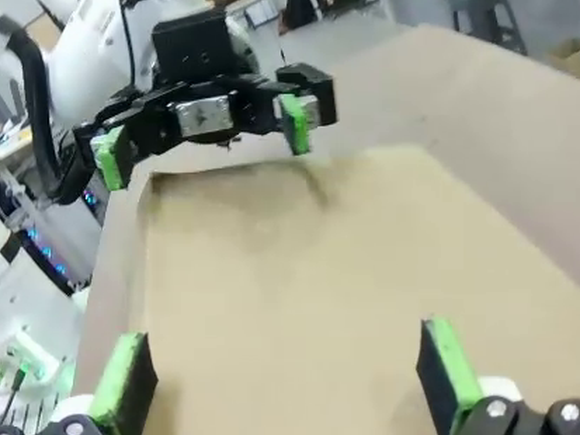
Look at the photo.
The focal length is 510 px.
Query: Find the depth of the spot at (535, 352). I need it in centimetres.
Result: The spot at (535, 352) sits about 17.0 centimetres away.
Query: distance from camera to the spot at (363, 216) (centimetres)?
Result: Looks like 27.3 centimetres.
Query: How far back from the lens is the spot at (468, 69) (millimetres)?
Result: Somewhere near 599 millimetres.
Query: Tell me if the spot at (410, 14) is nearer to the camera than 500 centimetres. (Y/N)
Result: Y
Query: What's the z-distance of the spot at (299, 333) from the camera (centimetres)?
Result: Depth: 19.5 centimetres.
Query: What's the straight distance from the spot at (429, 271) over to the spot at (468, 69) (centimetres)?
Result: I'd say 46.1 centimetres.
